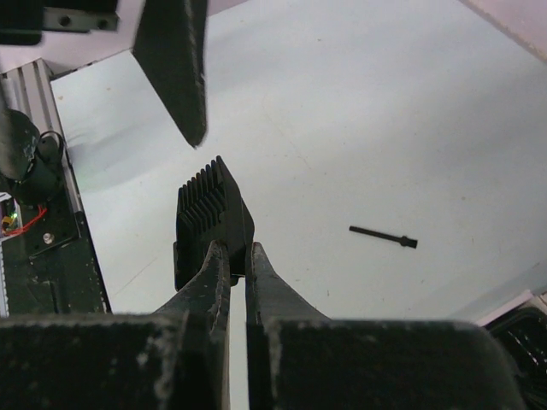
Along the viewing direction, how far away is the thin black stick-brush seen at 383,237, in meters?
0.458 m
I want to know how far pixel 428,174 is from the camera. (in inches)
19.7 in
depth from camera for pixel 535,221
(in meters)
0.463 m
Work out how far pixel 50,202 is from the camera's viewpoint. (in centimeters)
49.4 cm
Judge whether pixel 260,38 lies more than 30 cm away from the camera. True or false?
True
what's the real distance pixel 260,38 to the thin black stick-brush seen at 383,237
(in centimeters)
41.0 cm
